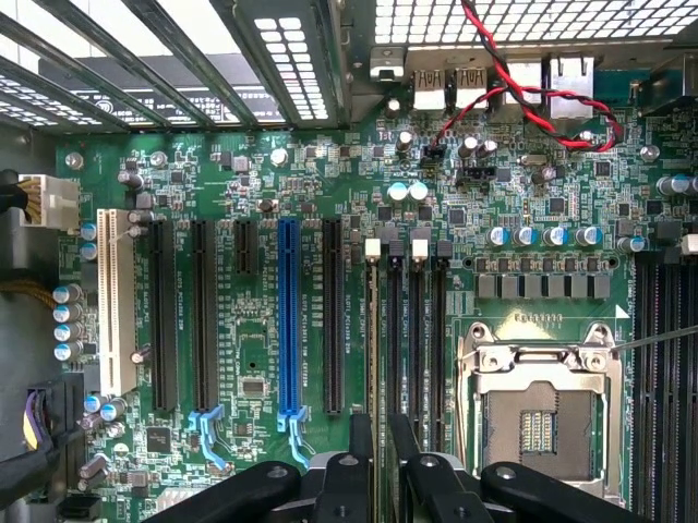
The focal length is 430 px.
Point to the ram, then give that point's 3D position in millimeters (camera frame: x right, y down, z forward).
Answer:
(375, 349), at (13, 39, 200)

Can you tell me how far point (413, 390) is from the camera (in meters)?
0.202

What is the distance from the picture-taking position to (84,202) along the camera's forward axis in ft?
0.678

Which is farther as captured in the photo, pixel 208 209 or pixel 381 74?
pixel 208 209

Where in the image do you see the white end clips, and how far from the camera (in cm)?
(373, 248), 18.4 cm

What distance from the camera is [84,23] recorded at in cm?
11.0

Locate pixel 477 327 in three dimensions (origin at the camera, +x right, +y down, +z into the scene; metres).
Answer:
(0.060, 0.029, 0.201)

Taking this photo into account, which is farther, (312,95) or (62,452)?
(62,452)

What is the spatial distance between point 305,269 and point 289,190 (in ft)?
0.127

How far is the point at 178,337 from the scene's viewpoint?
207 mm

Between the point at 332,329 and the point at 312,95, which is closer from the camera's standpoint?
the point at 312,95

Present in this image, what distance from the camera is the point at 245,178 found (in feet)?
0.669

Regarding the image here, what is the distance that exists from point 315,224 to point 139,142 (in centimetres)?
9.4

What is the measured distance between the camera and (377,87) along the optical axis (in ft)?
0.635

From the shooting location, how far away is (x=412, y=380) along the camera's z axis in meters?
0.202

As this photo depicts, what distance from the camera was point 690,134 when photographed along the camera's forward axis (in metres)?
0.195

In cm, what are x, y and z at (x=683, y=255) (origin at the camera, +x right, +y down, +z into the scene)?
(14.3, -0.5, 18.1)

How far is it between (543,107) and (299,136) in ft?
0.350

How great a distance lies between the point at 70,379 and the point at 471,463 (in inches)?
7.67
